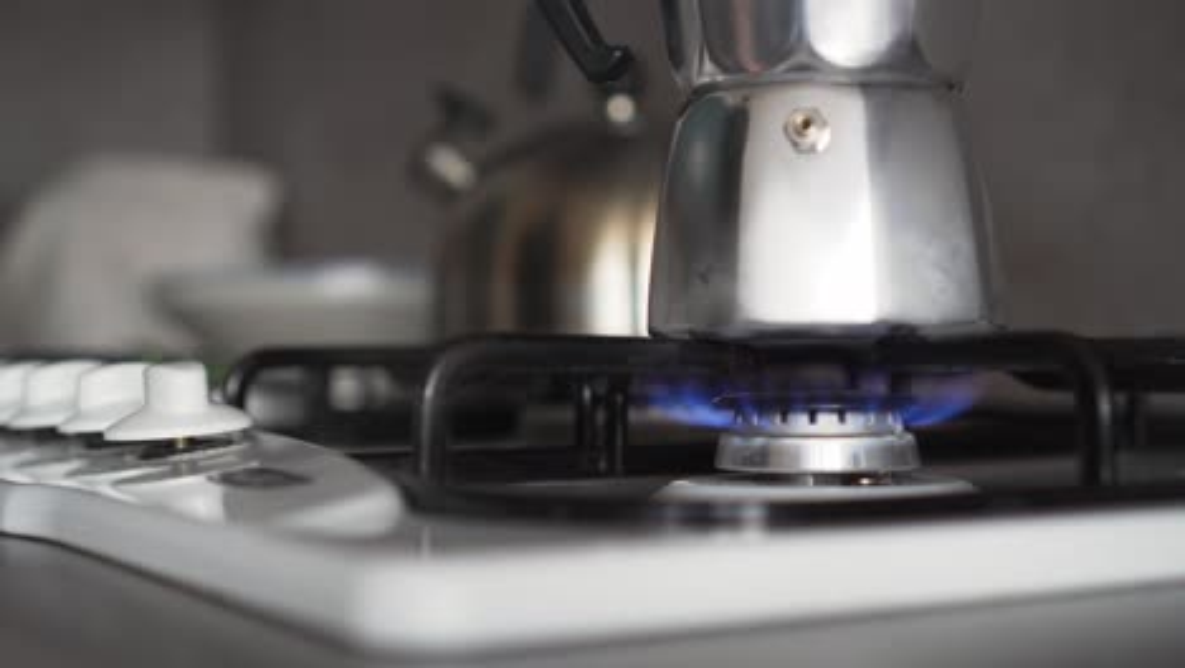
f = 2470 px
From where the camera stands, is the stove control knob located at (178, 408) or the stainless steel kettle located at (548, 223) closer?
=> stove control knob
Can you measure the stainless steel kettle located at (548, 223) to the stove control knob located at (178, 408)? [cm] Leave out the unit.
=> 43.2
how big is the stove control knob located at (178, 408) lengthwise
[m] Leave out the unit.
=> 0.039
